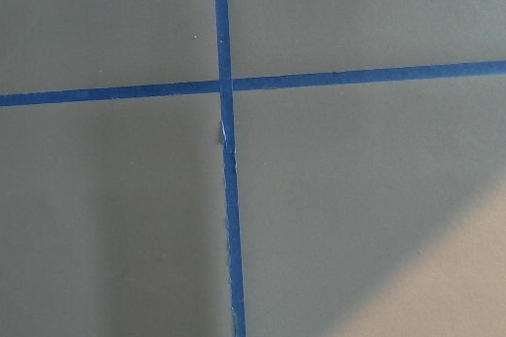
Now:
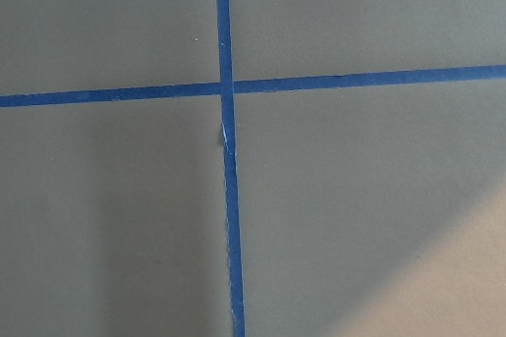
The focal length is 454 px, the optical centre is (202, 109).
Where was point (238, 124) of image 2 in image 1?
[237, 121]
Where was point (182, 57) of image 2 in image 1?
[181, 55]
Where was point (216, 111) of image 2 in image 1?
[215, 109]
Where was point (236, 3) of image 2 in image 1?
[234, 0]
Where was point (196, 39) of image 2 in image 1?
[194, 37]
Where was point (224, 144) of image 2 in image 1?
[223, 142]
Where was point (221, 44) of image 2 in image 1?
[220, 42]
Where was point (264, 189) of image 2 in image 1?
[264, 186]
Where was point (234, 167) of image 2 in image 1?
[234, 165]
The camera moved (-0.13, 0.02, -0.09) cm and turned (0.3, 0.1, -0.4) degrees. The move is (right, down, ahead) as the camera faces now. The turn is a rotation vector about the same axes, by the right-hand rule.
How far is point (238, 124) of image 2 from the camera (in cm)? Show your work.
Same point in image 1: (237, 121)
Lens distortion: small
Without the rotation = (237, 121) rotated by (-0.3, -0.1, 0.4) degrees = (236, 124)
Shift in x = 236 − 238 = -2 px, too small to triangulate
Estimated depth ≈ 36.9 cm
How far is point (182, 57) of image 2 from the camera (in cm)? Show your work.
Same point in image 1: (181, 55)
Lens distortion: small
Without the rotation = (181, 55) rotated by (-0.3, -0.1, 0.4) degrees = (181, 57)
Shift in x = 181 − 182 = -1 px, too small to triangulate
Estimated depth ≈ 37.5 cm
